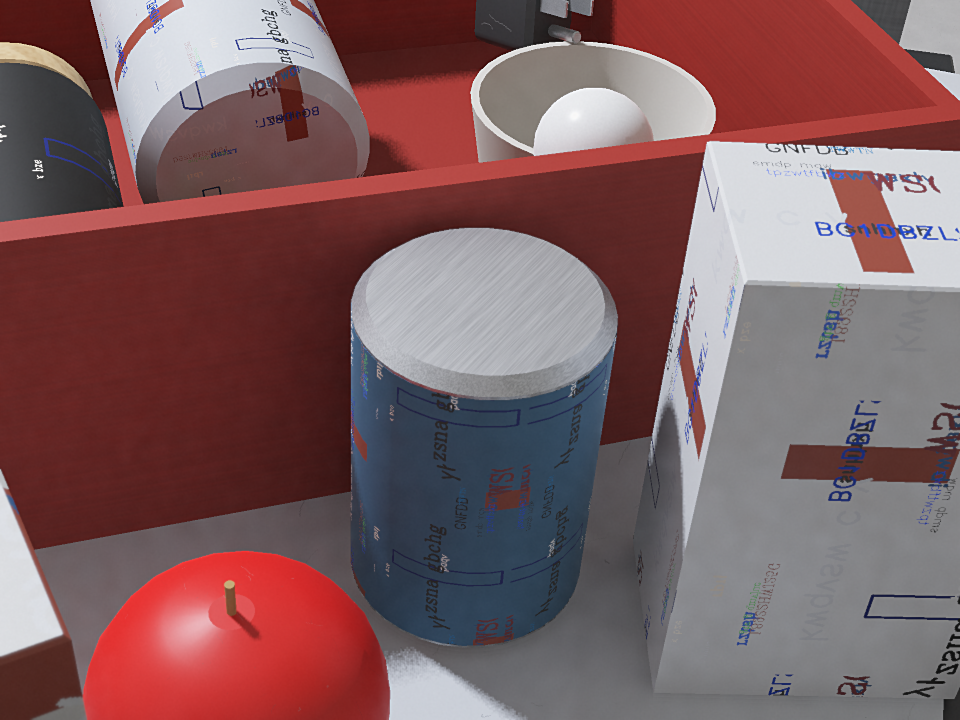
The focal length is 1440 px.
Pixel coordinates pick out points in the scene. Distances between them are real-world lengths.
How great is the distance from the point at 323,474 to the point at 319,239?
9.6 centimetres

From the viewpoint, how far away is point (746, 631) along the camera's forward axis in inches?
16.33

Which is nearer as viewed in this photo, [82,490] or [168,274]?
[168,274]

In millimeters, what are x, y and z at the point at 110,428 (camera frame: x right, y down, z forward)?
(-113, 21, 440)

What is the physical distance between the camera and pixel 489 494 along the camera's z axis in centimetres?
39.5

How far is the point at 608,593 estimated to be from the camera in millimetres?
462

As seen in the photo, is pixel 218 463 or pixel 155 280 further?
pixel 218 463

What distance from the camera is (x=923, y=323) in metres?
0.342

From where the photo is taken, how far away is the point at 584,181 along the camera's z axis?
1.429ft

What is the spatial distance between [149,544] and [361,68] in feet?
1.039

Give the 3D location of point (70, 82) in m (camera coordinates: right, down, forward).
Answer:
(-0.146, -0.099, 0.516)

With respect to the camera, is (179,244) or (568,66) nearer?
(179,244)

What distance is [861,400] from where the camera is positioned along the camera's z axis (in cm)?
35.7

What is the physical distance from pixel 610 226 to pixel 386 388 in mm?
106

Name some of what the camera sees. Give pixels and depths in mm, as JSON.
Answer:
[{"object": "box", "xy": [810, 431], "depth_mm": 364}]

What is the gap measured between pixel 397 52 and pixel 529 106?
173mm

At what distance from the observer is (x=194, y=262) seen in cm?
41.0

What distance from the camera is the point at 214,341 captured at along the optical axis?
0.431 m
